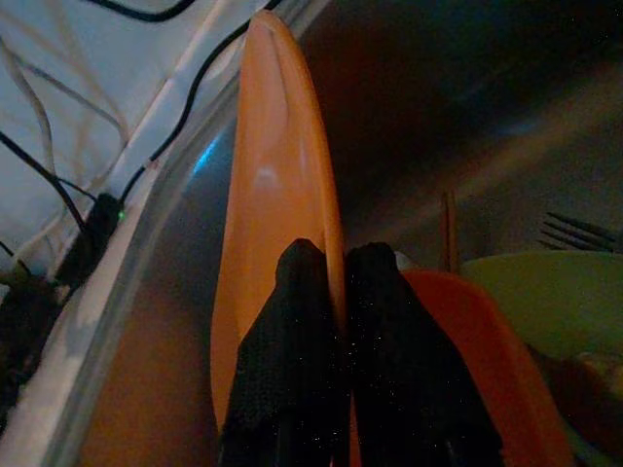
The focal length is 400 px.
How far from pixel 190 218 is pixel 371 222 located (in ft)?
0.511

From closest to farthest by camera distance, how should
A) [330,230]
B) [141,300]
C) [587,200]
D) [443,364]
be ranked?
1. [443,364]
2. [330,230]
3. [587,200]
4. [141,300]

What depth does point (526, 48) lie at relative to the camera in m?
0.254

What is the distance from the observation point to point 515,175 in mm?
272

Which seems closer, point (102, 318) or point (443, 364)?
point (443, 364)

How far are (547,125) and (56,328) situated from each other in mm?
546

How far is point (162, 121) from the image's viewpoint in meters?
0.406

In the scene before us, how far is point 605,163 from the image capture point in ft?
0.749

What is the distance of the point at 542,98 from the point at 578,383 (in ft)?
0.619

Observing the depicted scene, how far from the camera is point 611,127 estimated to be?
0.771 ft

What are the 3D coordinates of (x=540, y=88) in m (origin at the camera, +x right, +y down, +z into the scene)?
(0.161, -0.100, 0.270)

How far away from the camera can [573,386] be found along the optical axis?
7.40 inches

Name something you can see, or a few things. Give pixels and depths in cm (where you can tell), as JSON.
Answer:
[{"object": "fork", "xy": [573, 231], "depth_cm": 22.6}, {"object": "pale green dish", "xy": [546, 293]}, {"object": "orange bowl", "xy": [466, 360]}]

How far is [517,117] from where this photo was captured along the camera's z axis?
0.278 metres

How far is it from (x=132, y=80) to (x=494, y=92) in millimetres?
326

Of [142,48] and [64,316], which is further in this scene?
[64,316]

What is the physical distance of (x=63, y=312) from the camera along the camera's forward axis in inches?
19.02

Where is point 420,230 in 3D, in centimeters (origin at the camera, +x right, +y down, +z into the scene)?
(8.9, 0.0, 31.5)
